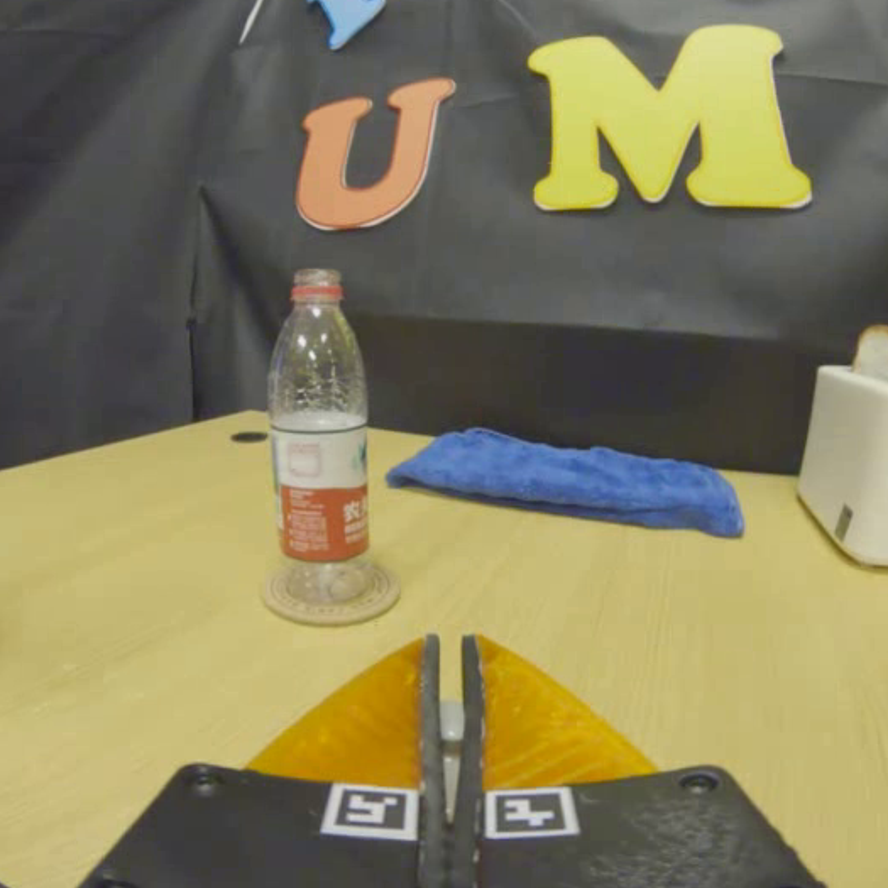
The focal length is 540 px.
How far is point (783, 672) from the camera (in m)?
0.229
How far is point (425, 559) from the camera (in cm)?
40.1
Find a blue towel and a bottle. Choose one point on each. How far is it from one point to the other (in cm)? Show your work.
Blue towel: pixel (609, 484), depth ≈ 52.1 cm
Bottle: pixel (315, 374), depth ≈ 28.8 cm
Offset across the image ≈ 25.4 cm
Depth offset = 52.1 - 28.8 = 23.3 cm
Straight-line distance = √(offset across the image² + depth offset²) = √(25.4² + 23.3²) = 34.5 cm
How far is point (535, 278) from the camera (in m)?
0.687
